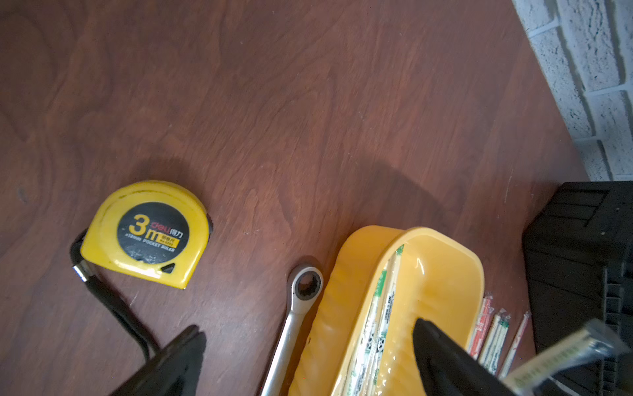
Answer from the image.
Prompt: How far away from the fingertips is the shallow yellow plastic storage box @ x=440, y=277, in cm? Leave out the unit.
Response: 20.3

Prompt: What's the left-right separation from the fingertips to the long silver metal wrench, in cm? Leave out the unit. Count right as positive.
Response: -0.6

Prompt: How far in front of the tool tip does the tape measure sit along the gripper's axis, ignoring sideways offset, in cm? Leave out the unit.
Response: 4.4

Prompt: Measure the sideways offset of the tape measure from the jaws. Use cm. Leave out the unit. Use signs: + is right.
Response: -9.3

Prompt: Quick check: fingertips to the long silver metal wrench, along the approach axis, how far, in cm? Leave out the unit.
Response: 9.1

